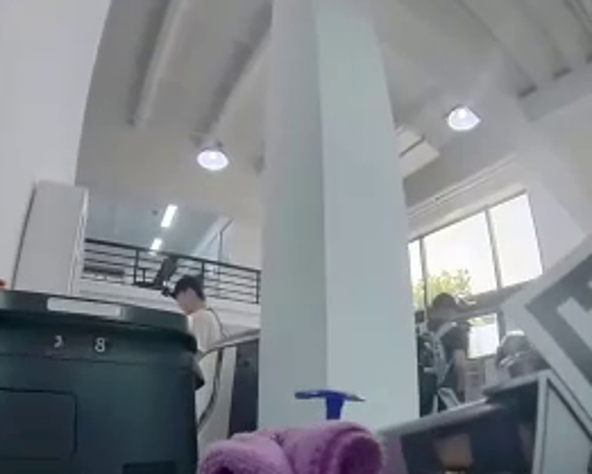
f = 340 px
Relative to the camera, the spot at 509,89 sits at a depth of 1.94 m.
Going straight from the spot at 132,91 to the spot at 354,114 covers 5.50 m.
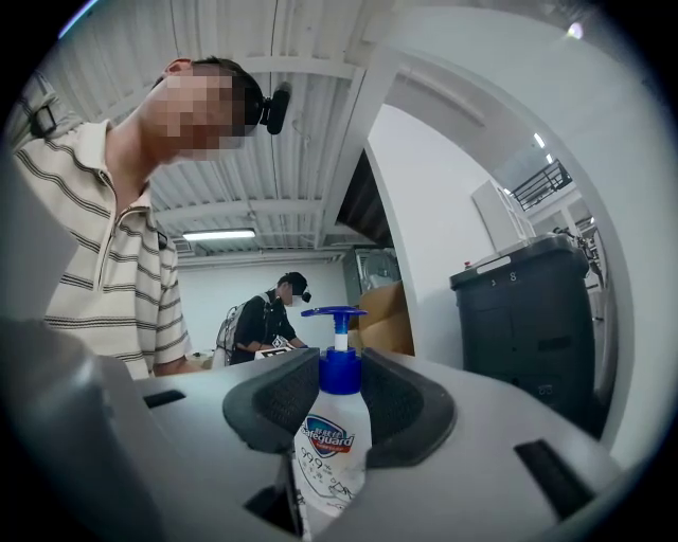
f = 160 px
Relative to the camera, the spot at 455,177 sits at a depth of 1.31 m.
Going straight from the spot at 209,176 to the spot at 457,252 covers 2.60 m.
